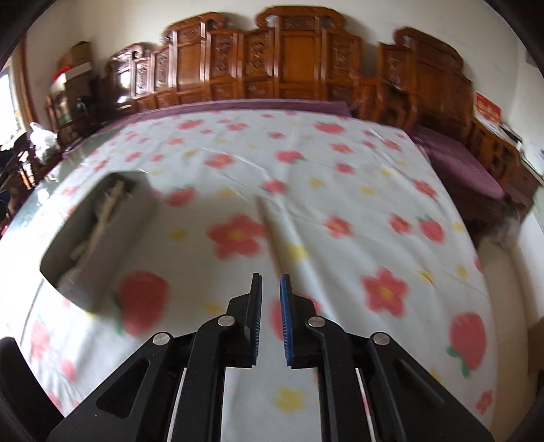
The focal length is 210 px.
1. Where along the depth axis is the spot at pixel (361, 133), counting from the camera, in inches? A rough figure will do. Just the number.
18
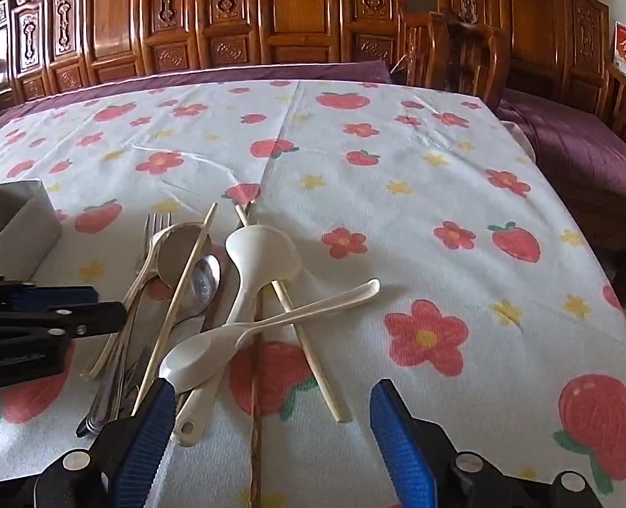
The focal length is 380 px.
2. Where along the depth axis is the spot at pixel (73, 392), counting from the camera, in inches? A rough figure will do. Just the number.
7
